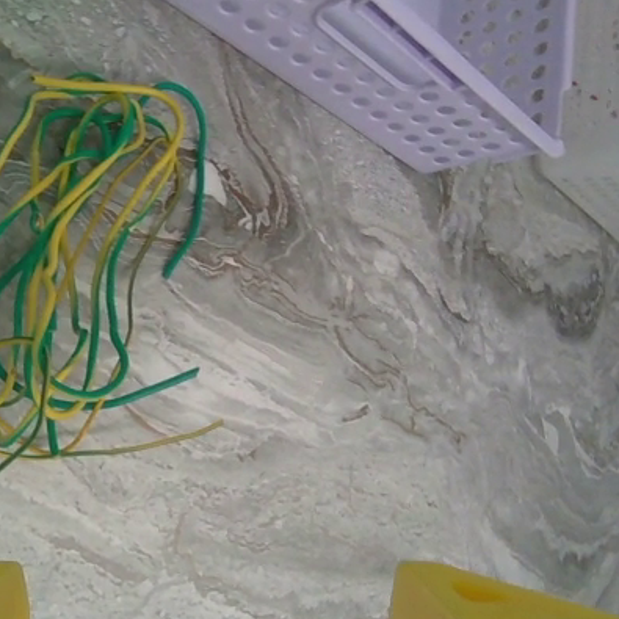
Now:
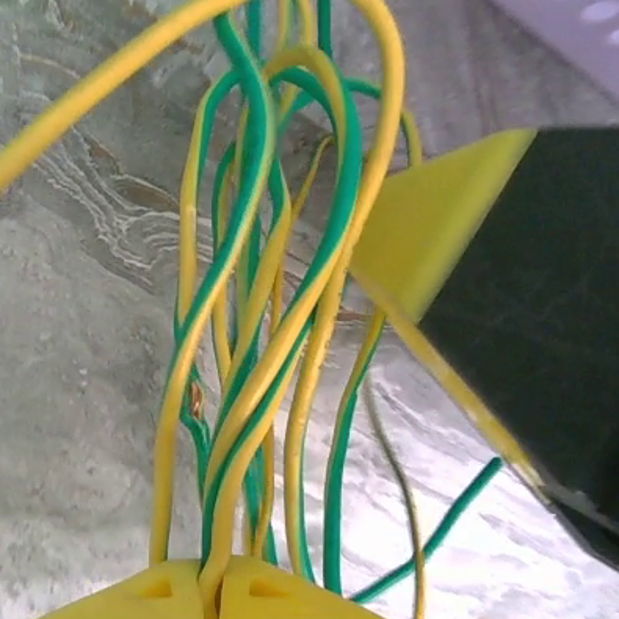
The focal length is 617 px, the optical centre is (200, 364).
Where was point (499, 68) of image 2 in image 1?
[247, 92]
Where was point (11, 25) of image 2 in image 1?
out of view
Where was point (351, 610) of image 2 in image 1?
on the gripper
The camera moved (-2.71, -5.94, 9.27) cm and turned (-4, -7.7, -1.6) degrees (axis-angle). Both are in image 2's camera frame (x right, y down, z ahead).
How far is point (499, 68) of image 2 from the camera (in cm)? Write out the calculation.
In image 1: (247, 92)
Lens distortion: small
With the camera's turn undone = (247, 92) rotated by (4, 7.7, 1.6) degrees = (344, 35)
Disparity in x = 344 - 499 = -155 px
Pixels from centre = 344 - 200 = 144 px
Depth = (focal length * move right - pixels from centre * move ahead) / disparity = (617 * (-2.71) - 144 * 9.27) / (-155) = (-1672.07 - 1334.88) / (-155) = -3006.95 / (-155) = 19.4 cm
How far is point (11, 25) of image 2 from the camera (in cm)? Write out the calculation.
In image 1: out of view, so can't triangulate
Depth ≈ 11.7 cm
